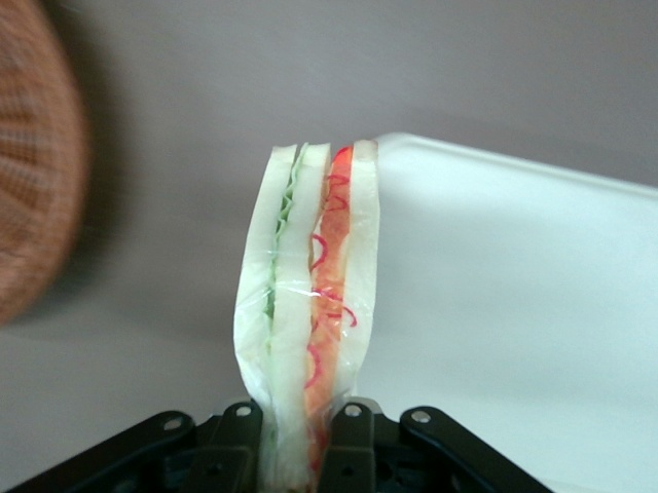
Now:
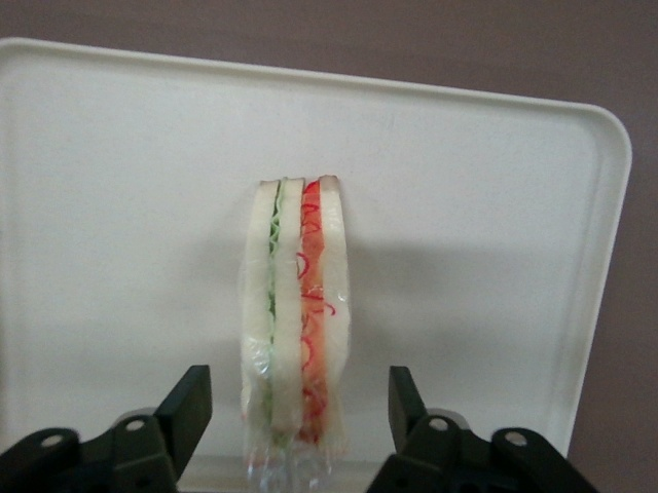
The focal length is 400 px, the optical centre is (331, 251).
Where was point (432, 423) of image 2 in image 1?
on the gripper
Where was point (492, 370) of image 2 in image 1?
out of view
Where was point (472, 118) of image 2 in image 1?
out of view
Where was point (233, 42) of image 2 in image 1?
[572, 149]
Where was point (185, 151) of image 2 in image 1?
[506, 230]
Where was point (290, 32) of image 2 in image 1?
[623, 145]
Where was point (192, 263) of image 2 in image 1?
[486, 316]
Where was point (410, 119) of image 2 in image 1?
out of view
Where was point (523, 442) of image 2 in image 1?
on the gripper
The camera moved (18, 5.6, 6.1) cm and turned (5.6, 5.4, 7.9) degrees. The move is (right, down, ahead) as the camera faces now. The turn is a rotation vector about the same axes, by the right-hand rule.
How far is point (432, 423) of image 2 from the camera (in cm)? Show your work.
Same point in image 1: it moves with the camera, so can't triangulate
Depth ≈ 11.0 cm
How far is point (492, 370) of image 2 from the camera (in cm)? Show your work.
Same point in image 1: out of view, so can't triangulate
Depth ≈ 27.0 cm
